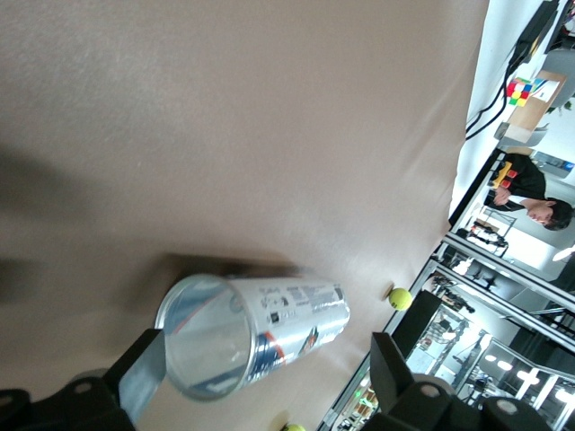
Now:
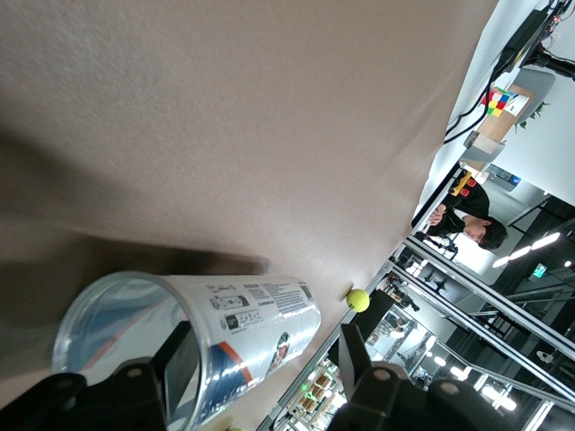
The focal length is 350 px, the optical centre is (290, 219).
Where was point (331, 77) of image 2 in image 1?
[337, 106]
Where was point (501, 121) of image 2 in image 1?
[533, 109]
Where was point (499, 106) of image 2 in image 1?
[523, 96]
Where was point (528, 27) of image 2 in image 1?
[539, 19]
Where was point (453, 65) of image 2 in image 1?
[456, 71]
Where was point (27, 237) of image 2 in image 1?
[147, 238]
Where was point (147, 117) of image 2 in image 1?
[212, 156]
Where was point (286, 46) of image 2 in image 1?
[298, 93]
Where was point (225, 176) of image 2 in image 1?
[263, 189]
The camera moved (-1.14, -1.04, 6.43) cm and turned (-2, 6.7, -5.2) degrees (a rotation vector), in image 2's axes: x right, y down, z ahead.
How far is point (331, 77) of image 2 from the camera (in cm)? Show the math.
Match in image 1: (337, 106)
Lens distortion: small
Corrected for the turn = (337, 106) rotated by (2, -6.7, 5.2) degrees = (307, 97)
Shift in x = 307 - 331 = -24 px
Pixels from centre = 307 - 290 = 17 px
Depth = (focal length · move right - pixels from centre · move ahead) / shift = (350 · (-1.14) - 17 · 6.43) / (-24) = (-399 - 109.31) / (-24) = -508.31 / (-24) = 21.2 cm
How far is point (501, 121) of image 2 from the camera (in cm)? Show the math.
Match in image 1: (533, 109)
Lens distortion: small
Corrected for the turn = (533, 109) rotated by (2, -6.7, 5.2) degrees = (487, 123)
Shift in x = 487 - 501 = -14 px
Pixels from centre = 487 - 290 = 197 px
Depth = (focal length · move right - pixels from centre · move ahead) / shift = (350 · (-1.14) - 197 · 6.43) / (-14) = (-399 - 1266.71) / (-14) = -1665.71 / (-14) = 119.0 cm
